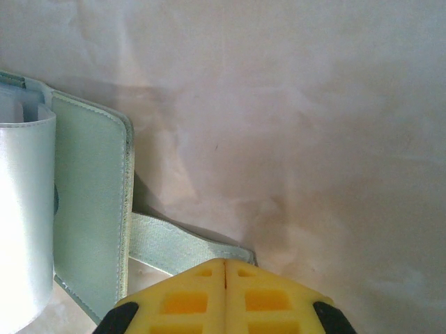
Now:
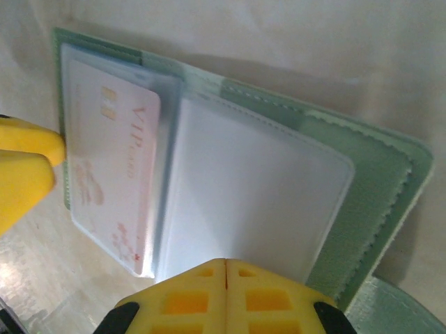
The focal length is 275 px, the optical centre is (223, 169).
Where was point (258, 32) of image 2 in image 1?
[95, 67]
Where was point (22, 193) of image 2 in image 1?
out of view
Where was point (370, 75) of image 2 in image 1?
[147, 92]
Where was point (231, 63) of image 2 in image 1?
[84, 88]
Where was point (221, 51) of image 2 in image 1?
[78, 81]
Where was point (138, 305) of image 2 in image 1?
on the gripper
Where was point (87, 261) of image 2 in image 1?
hidden
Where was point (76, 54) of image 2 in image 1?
out of view
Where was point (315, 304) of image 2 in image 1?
on the gripper
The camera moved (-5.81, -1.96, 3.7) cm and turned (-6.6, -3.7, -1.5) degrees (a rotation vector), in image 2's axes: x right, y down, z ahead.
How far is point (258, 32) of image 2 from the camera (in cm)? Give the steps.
In image 1: (95, 67)
Lens distortion: small
With the camera's turn undone = (95, 67) rotated by (6.6, 3.7, 1.5) degrees = (113, 29)
Parallax in x = 113 - 258 = -145 px
Pixels from centre = 113 - 223 = -110 px
Depth = (focal length · move right - pixels from centre · move ahead) / parallax = (275 · (-5.81) - (-110) · 3.7) / (-145) = (-1597.75 - (-407)) / (-145) = -1190.75 / (-145) = 8.2 cm
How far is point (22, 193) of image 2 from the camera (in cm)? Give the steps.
In image 1: out of view, so can't triangulate
Depth ≈ 10.5 cm
